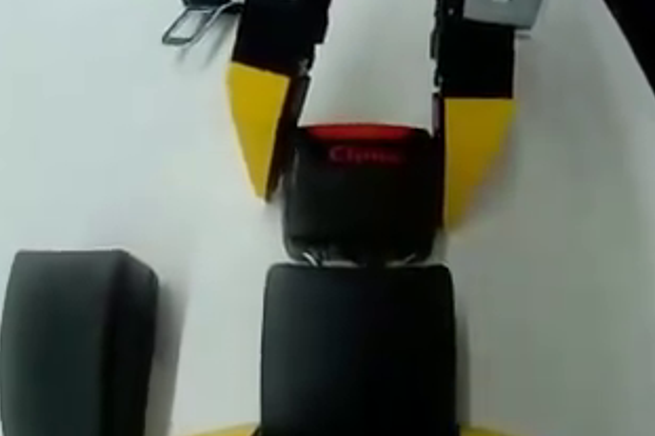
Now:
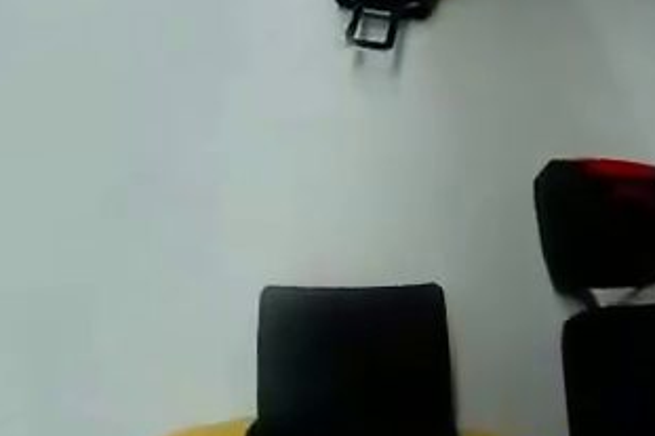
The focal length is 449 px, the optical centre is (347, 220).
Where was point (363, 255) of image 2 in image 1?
[113, 231]
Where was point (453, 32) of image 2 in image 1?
hidden
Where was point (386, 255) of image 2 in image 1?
[131, 231]
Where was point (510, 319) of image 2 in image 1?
[226, 295]
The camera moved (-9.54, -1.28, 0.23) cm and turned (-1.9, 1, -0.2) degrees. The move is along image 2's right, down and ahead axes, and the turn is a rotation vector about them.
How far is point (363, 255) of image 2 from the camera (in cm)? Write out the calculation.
Same point in image 1: (113, 231)
Lens distortion: too large to triangulate
Depth ≈ 14.8 cm
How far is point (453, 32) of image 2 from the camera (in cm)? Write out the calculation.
Same point in image 1: hidden, so can't triangulate
Depth ≈ 20.2 cm
